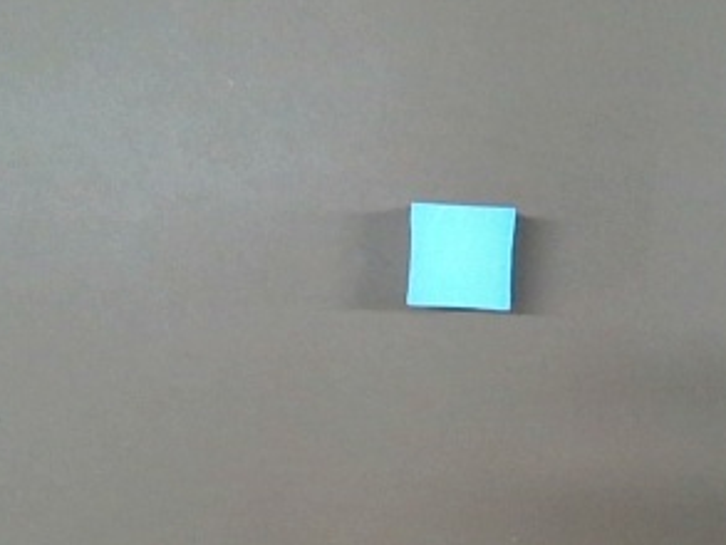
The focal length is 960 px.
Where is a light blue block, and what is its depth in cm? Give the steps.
Location: (464, 244)
Endpoints: (458, 309), (464, 205)
Apparent span = sqrt((464 - 458)^2 + (309 - 205)^2) = 104 px
Real span: about 6.0 cm
Depth = focal length * real span / apparent span = 960 * 6.0 / 104 = 55.4 cm
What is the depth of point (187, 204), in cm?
61.8
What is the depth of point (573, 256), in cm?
61.5
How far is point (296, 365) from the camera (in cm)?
62.9
